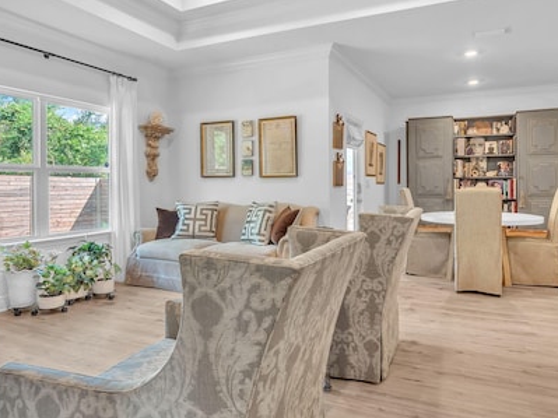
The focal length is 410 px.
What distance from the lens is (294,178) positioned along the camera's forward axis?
4.83 meters

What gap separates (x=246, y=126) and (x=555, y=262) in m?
3.76

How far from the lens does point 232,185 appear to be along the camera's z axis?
17.2 ft

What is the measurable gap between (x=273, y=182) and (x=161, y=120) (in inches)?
64.2

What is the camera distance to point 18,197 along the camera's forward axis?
399 cm

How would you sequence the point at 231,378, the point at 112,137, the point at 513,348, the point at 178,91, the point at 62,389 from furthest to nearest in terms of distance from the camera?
the point at 178,91
the point at 112,137
the point at 513,348
the point at 62,389
the point at 231,378

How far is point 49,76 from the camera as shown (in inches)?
162

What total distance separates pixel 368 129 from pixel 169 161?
2966 mm

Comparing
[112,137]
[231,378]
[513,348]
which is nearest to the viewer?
[231,378]

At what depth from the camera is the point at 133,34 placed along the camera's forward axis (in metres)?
4.11

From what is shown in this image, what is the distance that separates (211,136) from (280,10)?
1896 millimetres

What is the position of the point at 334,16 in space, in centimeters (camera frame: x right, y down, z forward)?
(54, -185, 382)

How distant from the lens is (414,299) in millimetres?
3930

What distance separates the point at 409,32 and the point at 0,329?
450 cm

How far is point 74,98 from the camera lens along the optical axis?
4.37 metres

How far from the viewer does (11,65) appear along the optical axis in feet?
12.4

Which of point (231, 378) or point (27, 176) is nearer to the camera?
point (231, 378)

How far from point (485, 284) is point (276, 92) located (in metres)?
3.09

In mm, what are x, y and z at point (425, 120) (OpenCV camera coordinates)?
(2579, -1552, 7028)

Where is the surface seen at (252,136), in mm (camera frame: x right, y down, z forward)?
(-318, -904, 5040)

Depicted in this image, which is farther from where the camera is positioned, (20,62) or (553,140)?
(553,140)

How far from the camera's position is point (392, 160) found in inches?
292

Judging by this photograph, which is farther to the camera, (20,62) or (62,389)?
(20,62)
